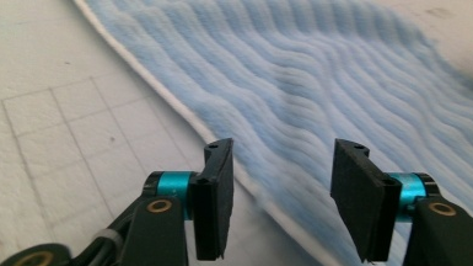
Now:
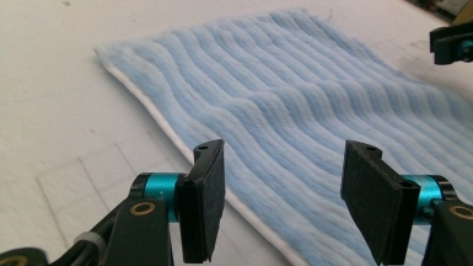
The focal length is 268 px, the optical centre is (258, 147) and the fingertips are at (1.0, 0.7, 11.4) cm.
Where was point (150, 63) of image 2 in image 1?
[134, 20]
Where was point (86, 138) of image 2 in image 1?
[59, 69]
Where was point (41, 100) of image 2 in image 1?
[14, 27]
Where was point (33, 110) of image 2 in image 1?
[5, 36]
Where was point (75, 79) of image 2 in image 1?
[53, 11]
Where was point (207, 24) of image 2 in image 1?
out of view
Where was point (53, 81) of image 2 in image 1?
[29, 10]
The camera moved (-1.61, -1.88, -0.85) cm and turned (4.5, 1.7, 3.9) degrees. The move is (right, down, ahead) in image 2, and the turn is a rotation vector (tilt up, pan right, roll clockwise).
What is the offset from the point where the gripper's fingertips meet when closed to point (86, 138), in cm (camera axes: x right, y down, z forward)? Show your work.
Match in image 1: (59, 69)
Lens distortion: small
Corrected for the turn = (59, 69) rotated by (-4.5, -1.7, -3.9) degrees = (46, 104)
Disparity in x = 46 − 86 = -40 px
Pixels from centre = 46 − 258 = -212 px
Depth = (focal length × move right − pixels from centre × move ahead) ÷ disparity = (268 × (-1.61) − (-212) × (-0.85)) ÷ (-40) = (-431.48 − 180.2) ÷ (-40) = -611.68 ÷ (-40) = 15.3 cm
Right of the camera = (x − centre x) × depth ÷ focal length = (86 − 258) × 15.3 ÷ 268 = -9.8 cm
Down from the camera = (y − centre y) × depth ÷ focal length = (138 − 147) × 15.3 ÷ 268 = -0.5 cm
Offset = (right, down, depth) − fingertips = (-9.8, -0.5, 15.3) − (1.0, 0.7, 11.4) = (-10.8, -1.2, 3.9) cm
Between the fingers? no
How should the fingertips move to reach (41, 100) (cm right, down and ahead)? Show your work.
Match in image 1: (14, 27)
Lens distortion: small
Corrected for the turn = (14, 27) rotated by (-4.5, -1.7, -3.9) degrees = (0, 65)
Disparity in x = 0 − 41 = -41 px
Pixels from centre = 0 − 258 = -258 px
Depth = (focal length × move right − pixels from centre × move ahead) ÷ disparity = (268 × (-1.61) − (-258) × (-0.85)) ÷ (-41) = (-431.48 − 219.3) ÷ (-41) = -650.78 ÷ (-41) = 15.9 cm
Right of the camera ≈ -13.1 cm
Down from the camera ≈ -2.9 cm
Offset = (right, down, depth) − fingertips = (-13.1, -2.9, 15.9) − (1.0, 0.7, 11.4) = (-14.1, -3.6, 4.5) cm
Between the fingers? no
